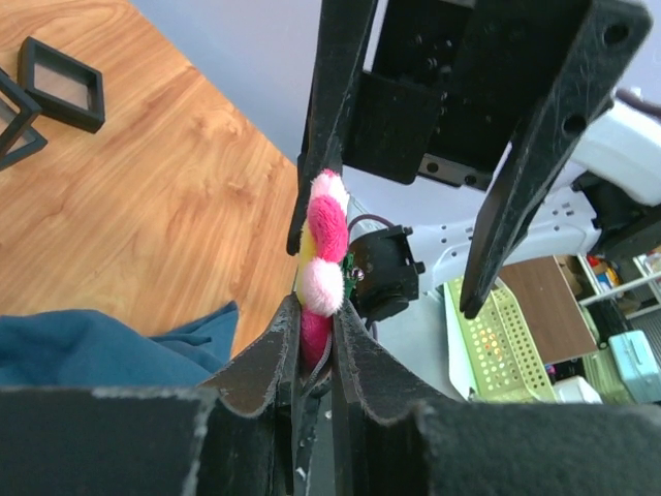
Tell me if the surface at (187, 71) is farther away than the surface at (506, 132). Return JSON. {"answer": true}
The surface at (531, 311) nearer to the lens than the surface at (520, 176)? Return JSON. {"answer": false}
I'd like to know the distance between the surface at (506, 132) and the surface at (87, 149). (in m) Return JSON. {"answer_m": 0.375}
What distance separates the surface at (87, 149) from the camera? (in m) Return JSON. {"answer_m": 0.414}
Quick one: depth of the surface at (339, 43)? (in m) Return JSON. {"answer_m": 0.174}
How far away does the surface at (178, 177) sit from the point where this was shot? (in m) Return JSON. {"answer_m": 0.492}
